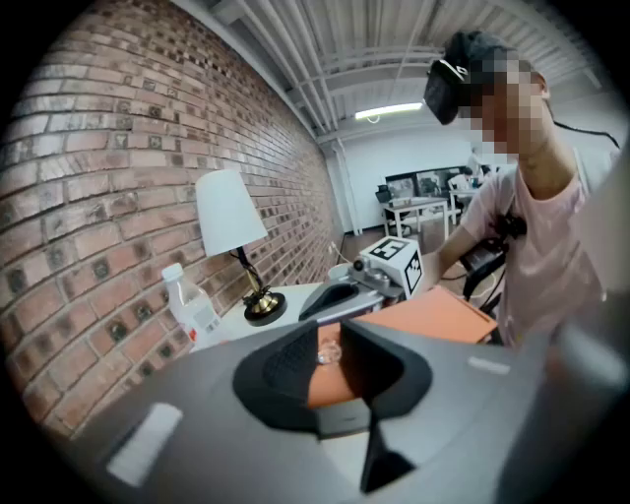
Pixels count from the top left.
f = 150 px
Is a white-shaded lamp visible? (Y/N) Y
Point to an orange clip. No orange clip in view, so I can't say.
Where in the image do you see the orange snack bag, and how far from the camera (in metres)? I'd need a view that shows the orange snack bag, and this one doesn't.
